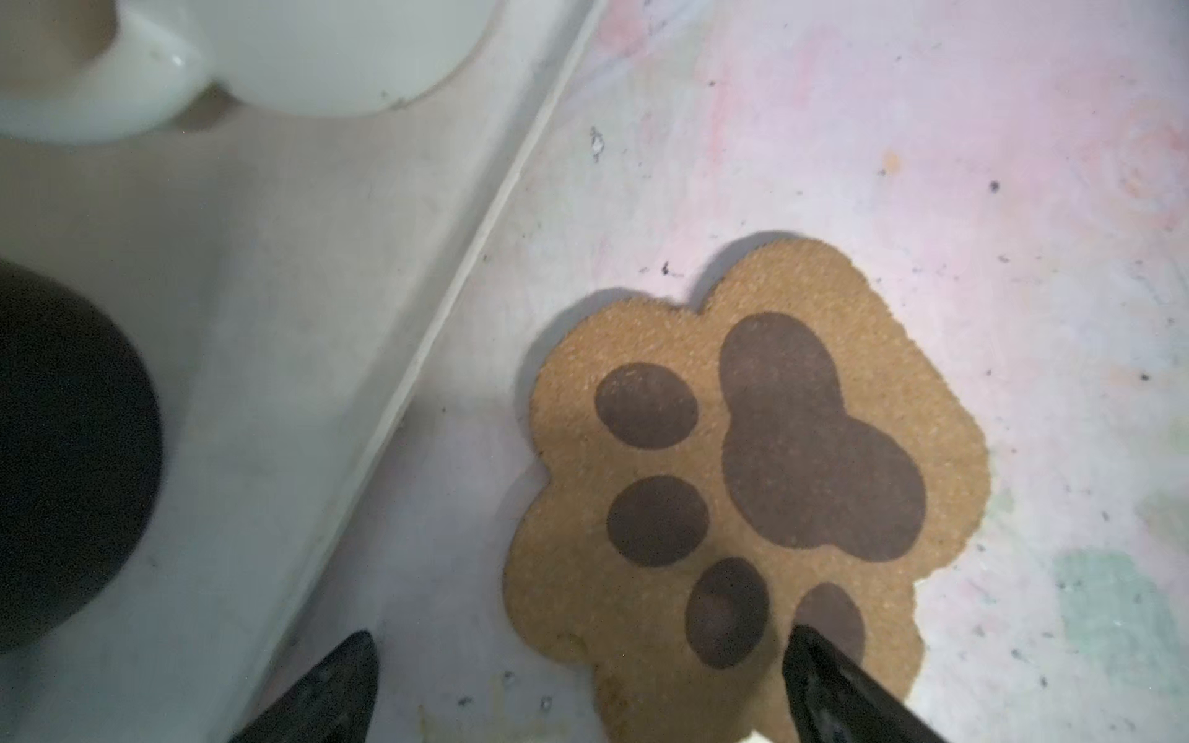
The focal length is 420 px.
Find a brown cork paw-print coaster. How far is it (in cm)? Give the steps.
Position in the image: (762, 444)
Edge pixels: (506, 605), (967, 413)
Apparent size = sqrt((967 - 506)^2 + (605 - 413)^2) = 499 px
Real size ≈ 13.0 cm
Distance from the camera = focal length * real size / apparent size = 420 * 13.0 / 499 = 10.9 cm
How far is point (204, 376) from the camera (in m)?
0.094
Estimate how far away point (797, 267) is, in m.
0.110
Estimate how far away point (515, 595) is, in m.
0.099
